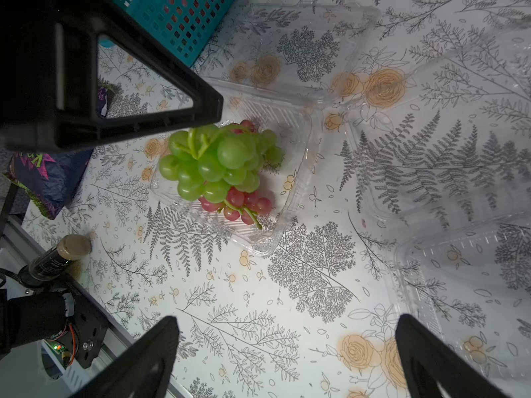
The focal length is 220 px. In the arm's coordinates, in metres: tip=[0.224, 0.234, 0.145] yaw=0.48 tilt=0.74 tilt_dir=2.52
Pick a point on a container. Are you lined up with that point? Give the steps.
Container: at (262, 87)
Where the gripper would land if it went straight down: (338, 282)
Gap right in the image ≈ -0.086 m
Gap up in the image ≈ 0.216 m
Image right, in the arm's axes = (cos(yaw), sin(yaw)) = (cos(0.48), sin(0.48)) = (0.887, 0.462)
Image up, in the arm's axes = (-sin(yaw), cos(yaw)) = (-0.462, 0.887)
Move = gap right · image right + gap up · image up = -0.086 · (0.887, 0.462) + 0.216 · (-0.462, 0.887) = (-0.176, 0.152) m
Goal = tip + move = (0.224, 0.234) + (-0.176, 0.152) = (0.048, 0.386) m
Distance to move = √((-0.176)² + 0.152²) = 0.233 m
Lined up (within 0.02 m)? 0.233 ≥ 0.02, so no
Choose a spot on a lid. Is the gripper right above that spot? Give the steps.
Lid: at (280, 48)
Where the gripper would land if it went straight down: (338, 282)
Gap right in the image ≈ -0.061 m
Gap up in the image ≈ 0.260 m
Image right, in the arm's axes = (cos(yaw), sin(yaw)) = (cos(0.48), sin(0.48)) = (0.887, 0.462)
Image up, in the arm's axes = (-sin(yaw), cos(yaw)) = (-0.462, 0.887)
Move = gap right · image right + gap up · image up = -0.061 · (0.887, 0.462) + 0.260 · (-0.462, 0.887) = (-0.174, 0.202) m
Goal = tip + move = (0.224, 0.234) + (-0.174, 0.202) = (0.050, 0.436) m
Distance to move = √((-0.174)² + 0.202²) = 0.267 m
Lined up (within 0.02 m)? 0.267 ≥ 0.02, so no
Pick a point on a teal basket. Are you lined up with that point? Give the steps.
Teal basket: at (180, 22)
Where the gripper would land if it went straight down: (338, 282)
Gap right in the image ≈ -0.176 m
Gap up in the image ≈ 0.289 m
Image right, in the arm's axes = (cos(yaw), sin(yaw)) = (cos(0.48), sin(0.48)) = (0.887, 0.462)
Image up, in the arm's axes = (-sin(yaw), cos(yaw)) = (-0.462, 0.887)
Move = gap right · image right + gap up · image up = -0.176 · (0.887, 0.462) + 0.289 · (-0.462, 0.887) = (-0.290, 0.175) m
Goal = tip + move = (0.224, 0.234) + (-0.290, 0.175) = (-0.066, 0.409) m
Distance to move = √((-0.290)² + 0.175²) = 0.339 m
Lined up (within 0.02 m)? 0.339 ≥ 0.02, so no
